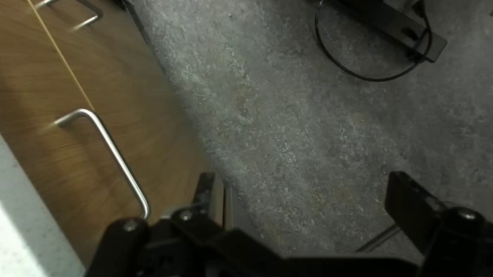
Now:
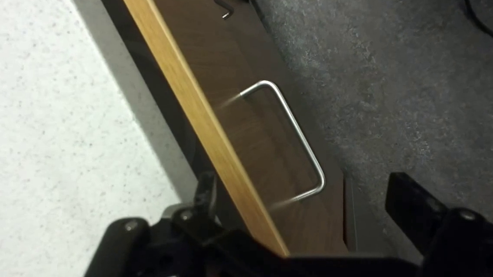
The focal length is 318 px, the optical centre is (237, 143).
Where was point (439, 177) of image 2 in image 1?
[303, 183]
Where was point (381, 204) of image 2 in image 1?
[258, 211]
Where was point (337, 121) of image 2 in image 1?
[217, 134]
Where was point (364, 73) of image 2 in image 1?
[240, 90]
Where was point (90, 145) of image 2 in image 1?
out of view
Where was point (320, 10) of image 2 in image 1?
[199, 27]
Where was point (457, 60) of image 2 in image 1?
[313, 82]
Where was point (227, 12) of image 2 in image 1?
[95, 15]
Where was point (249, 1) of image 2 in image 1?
[125, 9]
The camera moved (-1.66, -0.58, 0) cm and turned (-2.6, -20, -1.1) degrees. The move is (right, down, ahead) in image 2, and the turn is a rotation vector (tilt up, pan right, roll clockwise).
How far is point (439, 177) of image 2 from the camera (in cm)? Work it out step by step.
Match in image 1: (303, 183)
Lens distortion: small
With the camera's turn undone = (303, 183) rotated by (2.6, 20, 1.1) degrees = (432, 176)
Disparity in x = 432 − 439 = -7 px, too small to triangulate
Estimated depth ≈ 89.3 cm
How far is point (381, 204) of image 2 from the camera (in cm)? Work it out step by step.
Match in image 1: (258, 211)
Lens distortion: small
With the camera's turn undone = (258, 211) rotated by (2.6, 20, 1.1) degrees = (375, 203)
Disparity in x = 375 − 381 = -6 px, too small to triangulate
Estimated depth ≈ 95.3 cm
